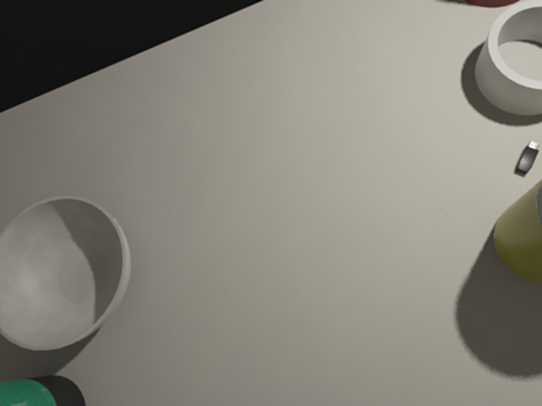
The Euclidean distance from the bowl at (56, 273) to the plug at (528, 158) measures 46.6 cm.
Looking through the camera, pixel (486, 59) is about 39.9 cm away.
Depth comparison of pixel (45, 246) and the plug at (528, 158): the farther is pixel (45, 246).
The segment joining pixel (538, 219) and pixel (486, 59) has a length of 18.0 cm.
The segment joining pixel (467, 89) and pixel (509, 90) has a length of 4.8 cm.
Measured from the camera, the farther of pixel (442, 240) and the bowl at (56, 273) is the bowl at (56, 273).
Pixel (538, 219) is at a depth of 29.1 cm.
